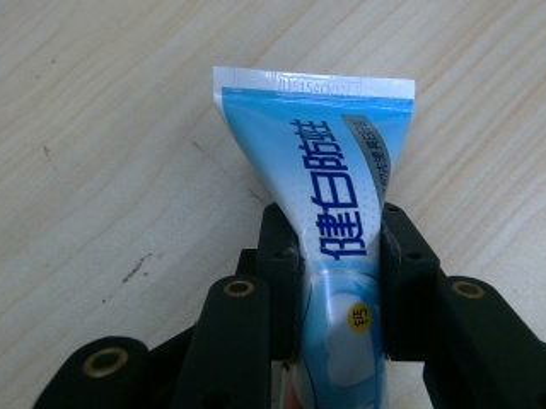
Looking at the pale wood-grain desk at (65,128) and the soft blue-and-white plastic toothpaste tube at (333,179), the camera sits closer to the soft blue-and-white plastic toothpaste tube.
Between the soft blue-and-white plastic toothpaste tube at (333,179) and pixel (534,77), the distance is 4 inches.
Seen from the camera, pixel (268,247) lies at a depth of 3 inches.
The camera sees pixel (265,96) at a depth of 4 inches.
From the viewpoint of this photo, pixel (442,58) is 5 inches away.
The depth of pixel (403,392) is 4 inches.
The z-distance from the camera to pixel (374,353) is 3 inches.
